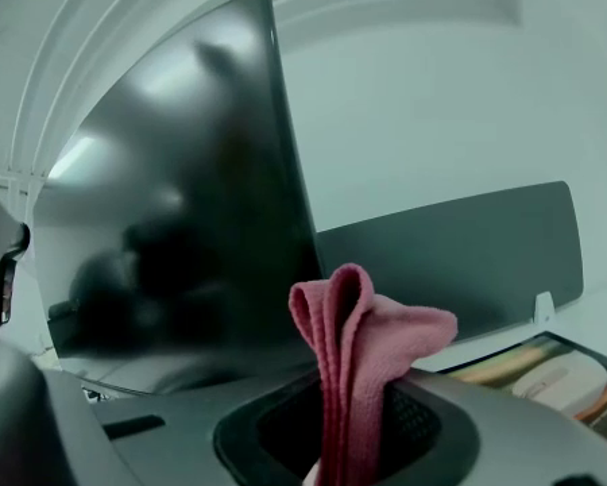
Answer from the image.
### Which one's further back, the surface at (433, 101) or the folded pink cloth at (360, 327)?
the surface at (433, 101)

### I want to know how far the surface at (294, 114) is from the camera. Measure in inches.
18.5 inches

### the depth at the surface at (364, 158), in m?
0.405 metres

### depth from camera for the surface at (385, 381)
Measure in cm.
6.7 centimetres

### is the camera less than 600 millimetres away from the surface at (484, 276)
yes

